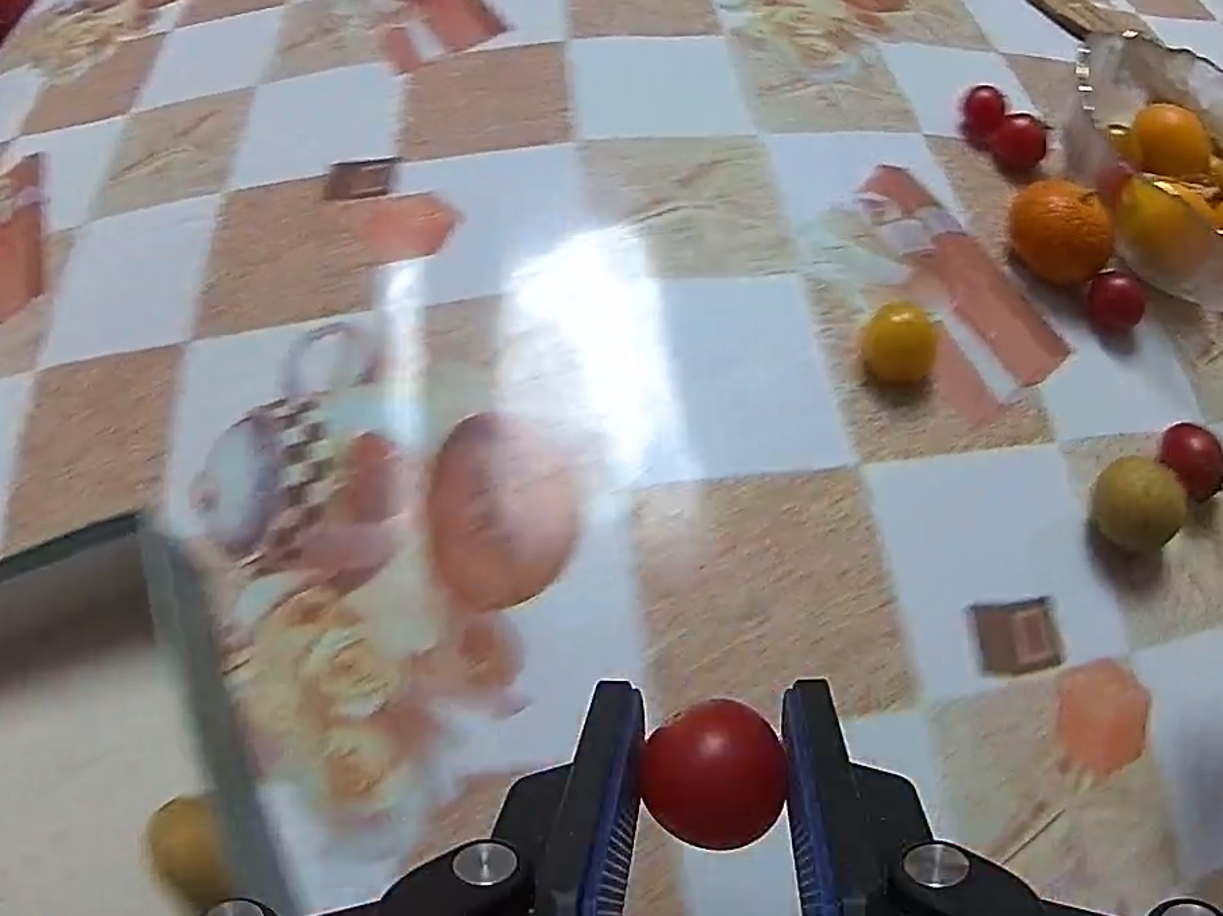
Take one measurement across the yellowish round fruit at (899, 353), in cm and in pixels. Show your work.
Physical size ≈ 2.3 cm
Opposite edges: (899, 303), (899, 385)
Size in the image = 385 - 303 = 82 px
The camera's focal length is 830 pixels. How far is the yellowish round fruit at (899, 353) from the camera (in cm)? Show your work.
Depth = focal length · physical size / size in the image = 830 · 2.3 / 82 = 23.3 cm
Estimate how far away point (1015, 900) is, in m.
0.07
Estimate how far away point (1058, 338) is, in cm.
25.0
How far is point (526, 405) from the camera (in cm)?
21.8
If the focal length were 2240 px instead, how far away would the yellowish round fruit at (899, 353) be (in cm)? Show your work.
Depth = focal length · physical size / size in the image = 2240 · 2.3 / 82 = 62.8 cm
